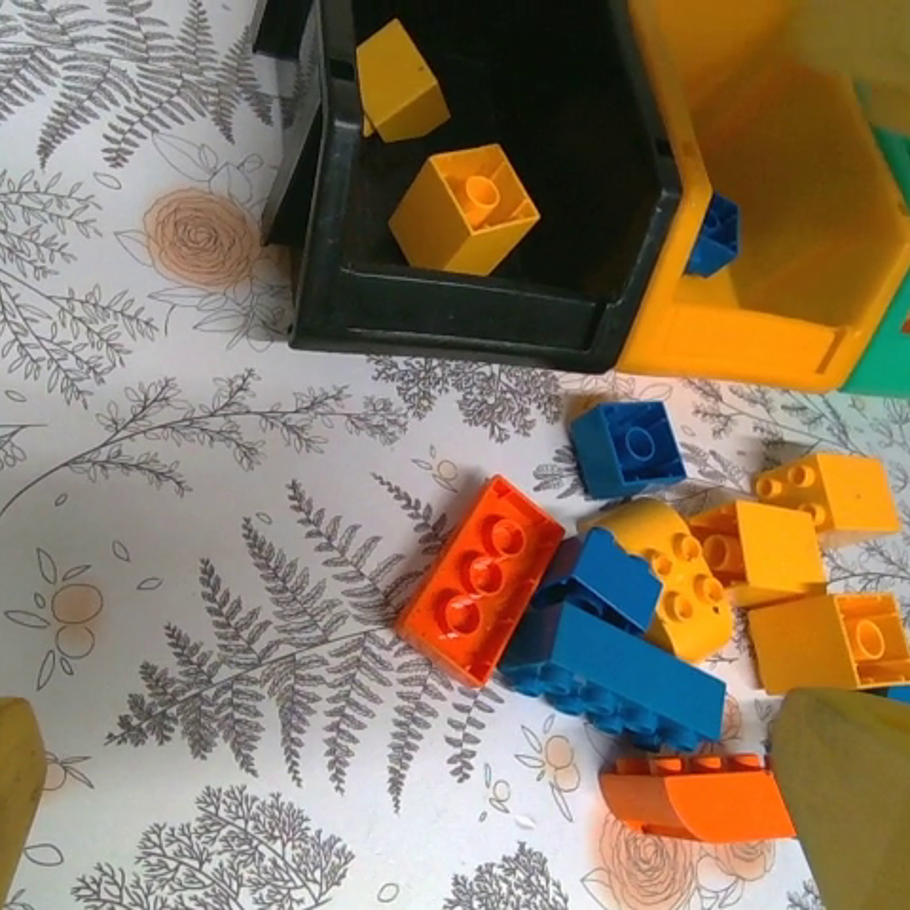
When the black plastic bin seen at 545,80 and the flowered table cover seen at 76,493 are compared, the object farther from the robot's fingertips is the black plastic bin.
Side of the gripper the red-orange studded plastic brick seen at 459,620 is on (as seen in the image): right
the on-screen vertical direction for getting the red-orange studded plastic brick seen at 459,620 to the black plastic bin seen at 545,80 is up
